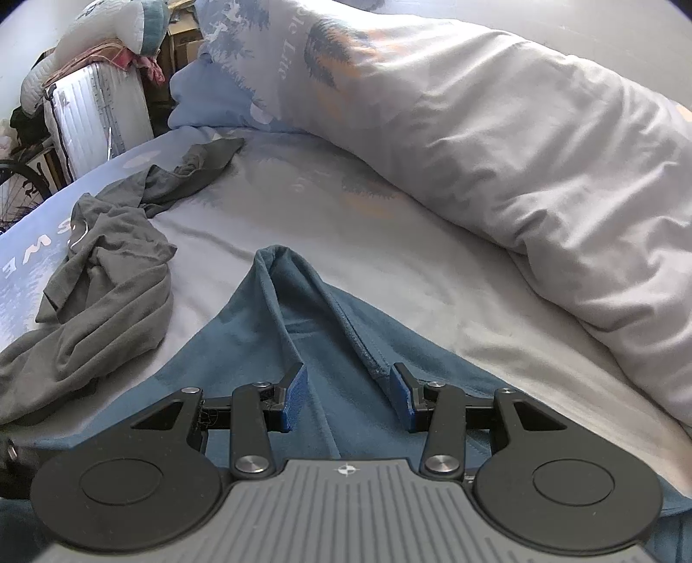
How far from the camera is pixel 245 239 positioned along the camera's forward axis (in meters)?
0.324

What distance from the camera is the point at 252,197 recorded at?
0.389 meters

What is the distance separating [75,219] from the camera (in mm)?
315

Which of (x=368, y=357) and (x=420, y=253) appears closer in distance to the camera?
(x=368, y=357)

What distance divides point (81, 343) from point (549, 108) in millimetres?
517

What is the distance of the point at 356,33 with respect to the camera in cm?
28.7

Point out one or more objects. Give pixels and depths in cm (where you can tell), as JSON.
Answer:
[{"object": "bed sheet", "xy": [346, 225], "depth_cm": 33.3}, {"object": "crumpled grey garment", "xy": [108, 286]}, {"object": "bulky pale duvet", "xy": [519, 152], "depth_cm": 26.5}, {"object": "blue garment", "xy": [277, 321], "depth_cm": 21.1}, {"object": "white suitcase", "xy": [100, 117], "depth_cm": 69.9}]

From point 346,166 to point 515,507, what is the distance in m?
0.447

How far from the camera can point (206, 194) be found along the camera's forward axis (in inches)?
15.93

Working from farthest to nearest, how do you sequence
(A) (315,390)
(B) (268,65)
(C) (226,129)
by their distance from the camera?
(C) (226,129)
(B) (268,65)
(A) (315,390)

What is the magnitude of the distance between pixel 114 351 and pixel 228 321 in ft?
0.304

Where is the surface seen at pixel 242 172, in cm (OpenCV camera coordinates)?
(-15.3, -18.0, 44.6)

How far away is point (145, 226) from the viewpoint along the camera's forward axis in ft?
1.027

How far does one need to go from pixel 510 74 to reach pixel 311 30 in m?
0.247

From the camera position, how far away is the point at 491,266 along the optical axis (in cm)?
28.4

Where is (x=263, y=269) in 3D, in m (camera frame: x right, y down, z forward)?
(-0.062, -0.018, 0.240)

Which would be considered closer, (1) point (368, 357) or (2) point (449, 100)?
(1) point (368, 357)

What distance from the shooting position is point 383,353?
210mm
